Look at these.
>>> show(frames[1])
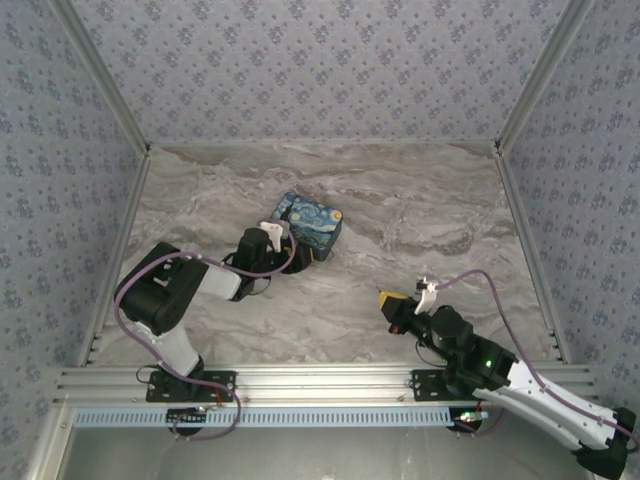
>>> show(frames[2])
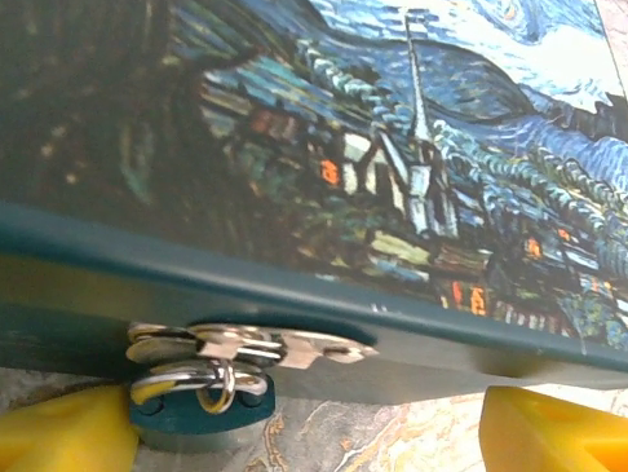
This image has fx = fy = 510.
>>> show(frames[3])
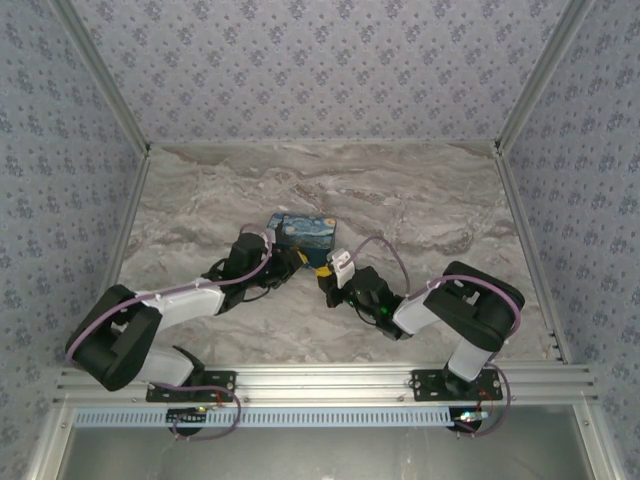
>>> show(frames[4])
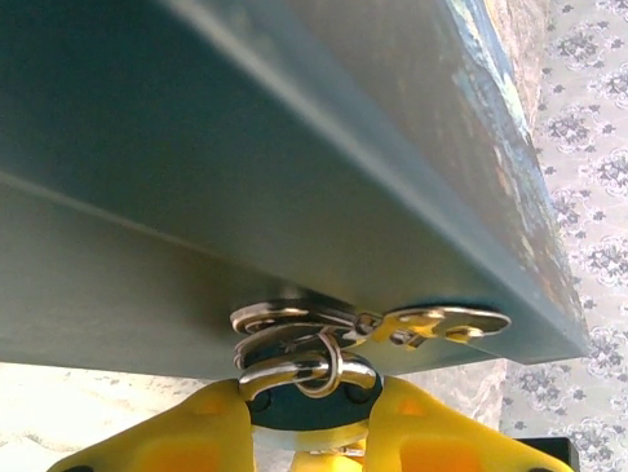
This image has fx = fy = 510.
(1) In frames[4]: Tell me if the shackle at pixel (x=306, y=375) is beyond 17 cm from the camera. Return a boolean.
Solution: false
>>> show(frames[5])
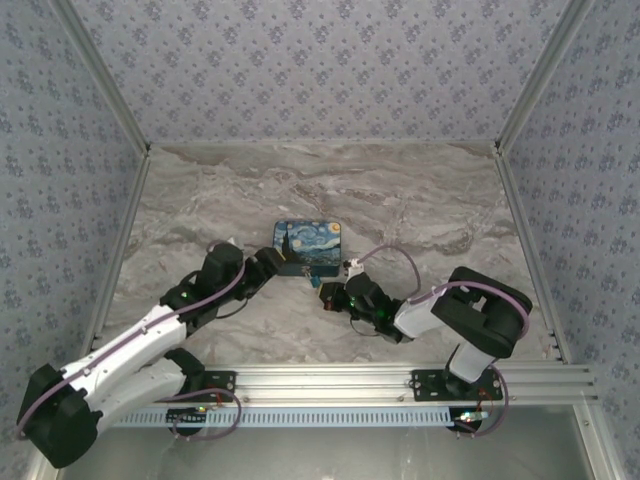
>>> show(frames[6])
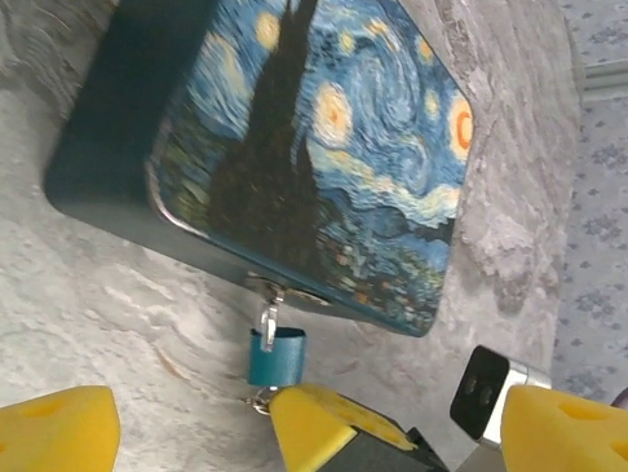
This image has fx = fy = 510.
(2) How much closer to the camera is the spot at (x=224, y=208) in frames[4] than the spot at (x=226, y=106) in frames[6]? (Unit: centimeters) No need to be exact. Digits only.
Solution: 10
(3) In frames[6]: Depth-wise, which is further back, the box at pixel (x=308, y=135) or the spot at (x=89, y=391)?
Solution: box at pixel (x=308, y=135)
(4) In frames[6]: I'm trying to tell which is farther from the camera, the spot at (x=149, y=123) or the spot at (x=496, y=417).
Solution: spot at (x=496, y=417)
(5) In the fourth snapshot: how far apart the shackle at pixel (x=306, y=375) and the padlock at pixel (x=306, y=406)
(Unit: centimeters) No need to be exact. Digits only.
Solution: 1
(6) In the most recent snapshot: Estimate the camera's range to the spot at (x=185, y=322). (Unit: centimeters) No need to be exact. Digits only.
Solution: 23
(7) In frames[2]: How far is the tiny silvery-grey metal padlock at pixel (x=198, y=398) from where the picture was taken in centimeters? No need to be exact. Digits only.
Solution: 9
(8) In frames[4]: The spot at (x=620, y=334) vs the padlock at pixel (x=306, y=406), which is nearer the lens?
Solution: padlock at pixel (x=306, y=406)
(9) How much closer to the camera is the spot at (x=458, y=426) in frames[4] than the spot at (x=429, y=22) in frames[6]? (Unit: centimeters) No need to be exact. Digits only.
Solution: 32
